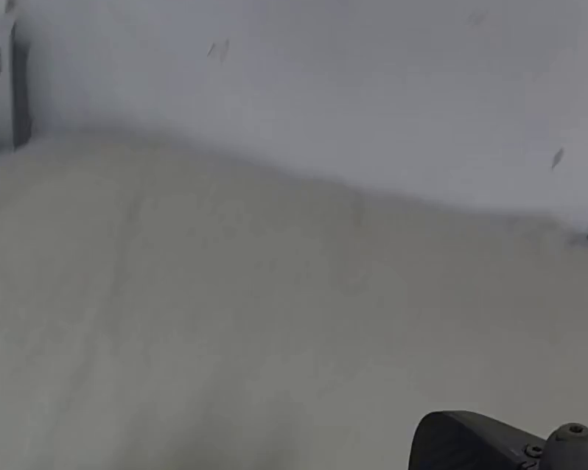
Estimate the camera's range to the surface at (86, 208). 0.688 m.
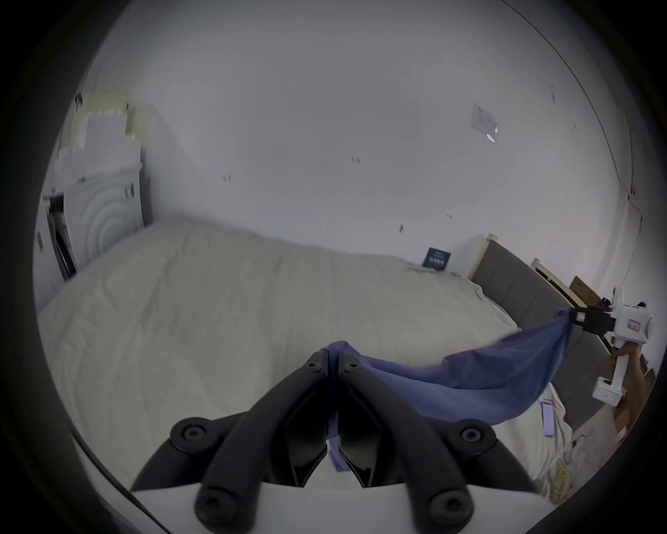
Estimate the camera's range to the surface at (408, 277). 0.919 m.
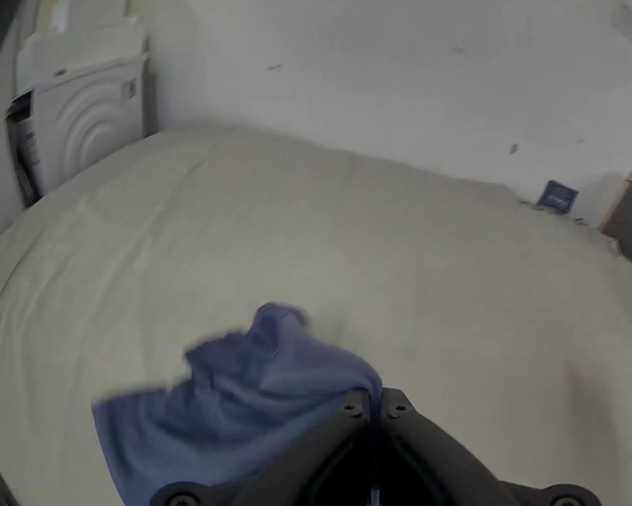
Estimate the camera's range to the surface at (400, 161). 1.017 m.
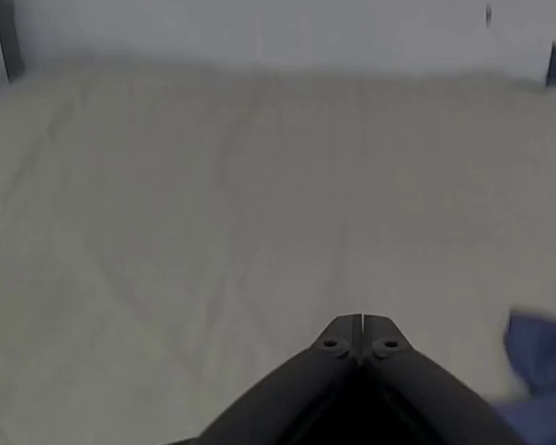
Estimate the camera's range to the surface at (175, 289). 0.405 m.
